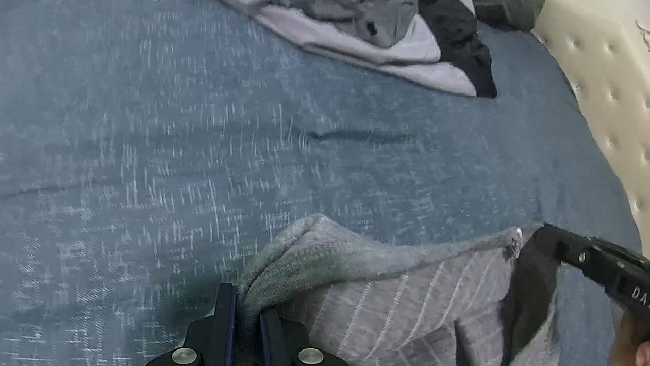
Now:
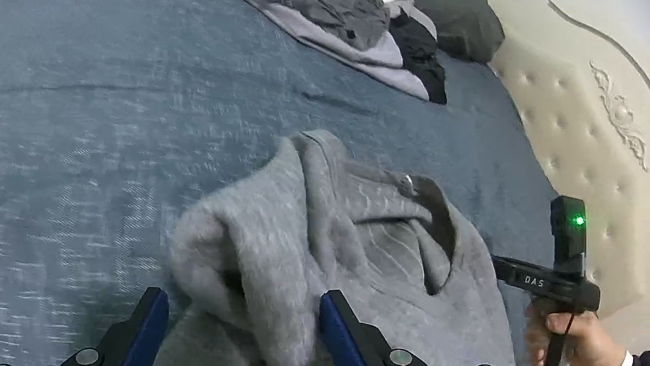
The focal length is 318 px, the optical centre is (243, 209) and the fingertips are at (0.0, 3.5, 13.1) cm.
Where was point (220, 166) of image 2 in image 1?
[187, 285]
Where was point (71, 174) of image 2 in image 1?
[24, 312]
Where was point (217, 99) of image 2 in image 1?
[185, 176]
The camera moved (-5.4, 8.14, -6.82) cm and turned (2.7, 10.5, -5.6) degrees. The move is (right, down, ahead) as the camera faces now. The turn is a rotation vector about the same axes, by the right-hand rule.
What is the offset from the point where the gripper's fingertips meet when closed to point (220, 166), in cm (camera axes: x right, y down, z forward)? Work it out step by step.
In image 1: (187, 285)
Lens distortion: small
With the camera's turn undone = (187, 285) rotated by (-2.7, -10.5, 5.6) degrees = (115, 296)
Disparity in y = 296 - 166 = 130 px
Pixels from centre = 296 - 209 = 87 px
Depth = (focal length * move down - pixels from centre * move ahead) / disparity = (318 * 8.14 - 87 * (-6.82)) / 130 = (2588.52 - (-593.34)) / 130 = 3181.86 / 130 = 24.5 cm
Right of the camera = (x - centre x) * depth / focal length = (220 - 243) * 24.5 / 318 = -1.8 cm
Down from the camera = (y - centre y) * depth / focal length = (166 - 209) * 24.5 / 318 = -3.3 cm
From the fingertips = (right, down, depth) - fingertips = (-1.8, -3.3, 24.5) - (0.0, 3.5, 13.1) = (-1.8, -6.8, 11.4) cm
Between the fingers? no
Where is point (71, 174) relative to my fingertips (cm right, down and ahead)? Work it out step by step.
In image 1: (24, 312)
Lens distortion: too large to triangulate
Estimated depth ≈ 19.3 cm
Right of the camera ≈ -11.7 cm
Down from the camera ≈ -2.3 cm
From the fingertips = (right, down, depth) - fingertips = (-11.7, -2.3, 19.3) - (0.0, 3.5, 13.1) = (-11.7, -5.8, 6.2) cm
Between the fingers? no
